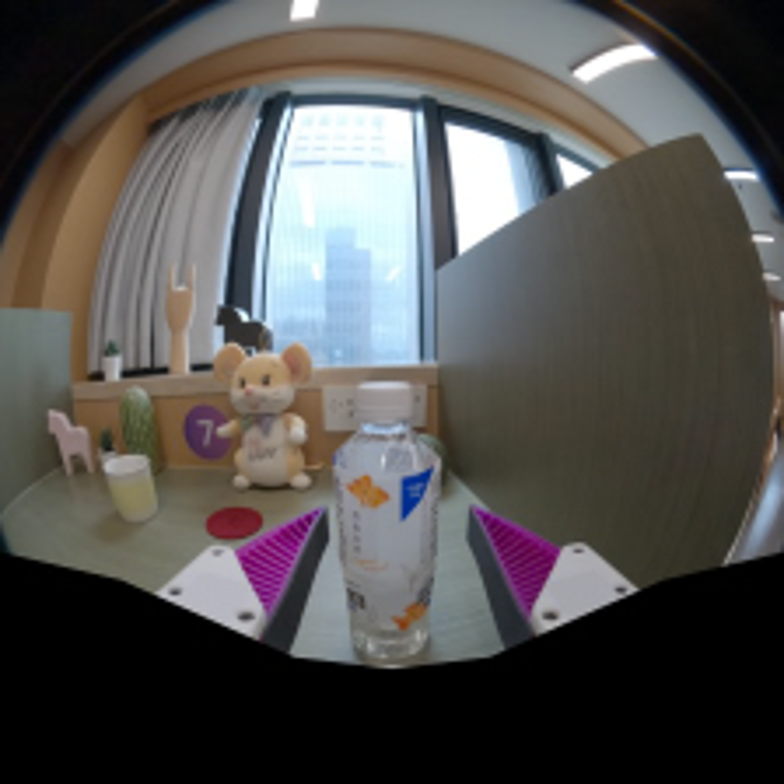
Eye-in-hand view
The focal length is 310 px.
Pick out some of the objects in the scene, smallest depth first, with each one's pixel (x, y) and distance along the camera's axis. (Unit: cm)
clear plastic bottle: [386, 484]; 15.2 cm
red round coaster: [229, 523]; 36.5 cm
green cactus: [138, 421]; 44.3 cm
plush mouse toy: [271, 453]; 48.6 cm
purple round sign: [201, 425]; 54.8 cm
wooden hand figurine: [180, 299]; 59.2 cm
white power outlet: [337, 400]; 59.4 cm
black horse figurine: [253, 337]; 60.1 cm

